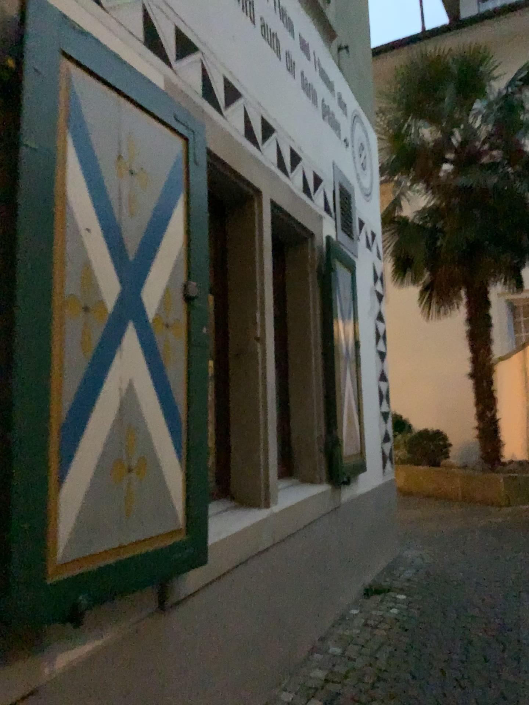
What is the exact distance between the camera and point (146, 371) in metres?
1.74

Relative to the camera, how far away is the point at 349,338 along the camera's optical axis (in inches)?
161

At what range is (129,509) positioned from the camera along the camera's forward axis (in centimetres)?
162

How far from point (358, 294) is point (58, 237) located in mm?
3181

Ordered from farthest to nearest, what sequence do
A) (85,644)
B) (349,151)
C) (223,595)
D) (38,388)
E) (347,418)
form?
(349,151)
(347,418)
(223,595)
(85,644)
(38,388)

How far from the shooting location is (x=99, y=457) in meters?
1.53

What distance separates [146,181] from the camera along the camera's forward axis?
1.80 metres

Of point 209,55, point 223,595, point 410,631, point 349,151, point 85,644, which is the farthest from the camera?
point 349,151

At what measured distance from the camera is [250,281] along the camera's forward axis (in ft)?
9.41

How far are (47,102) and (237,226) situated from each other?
4.97 feet

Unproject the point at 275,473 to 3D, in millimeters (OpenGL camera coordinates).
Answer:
(66, -697, -3182)

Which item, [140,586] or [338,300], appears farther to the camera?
[338,300]

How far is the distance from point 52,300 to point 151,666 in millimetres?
1177

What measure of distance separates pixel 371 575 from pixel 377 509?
609 mm

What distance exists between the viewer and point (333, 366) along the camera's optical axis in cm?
382

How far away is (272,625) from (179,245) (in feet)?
5.84

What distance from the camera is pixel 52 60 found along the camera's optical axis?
148 centimetres

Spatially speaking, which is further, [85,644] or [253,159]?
[253,159]

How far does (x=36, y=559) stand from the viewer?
1.32 metres

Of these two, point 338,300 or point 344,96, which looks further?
point 344,96

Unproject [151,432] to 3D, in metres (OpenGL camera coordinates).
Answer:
(-0.33, -0.26, -1.73)

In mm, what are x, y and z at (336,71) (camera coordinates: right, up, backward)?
(574, 2154, -4637)

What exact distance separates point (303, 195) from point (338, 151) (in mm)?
1036
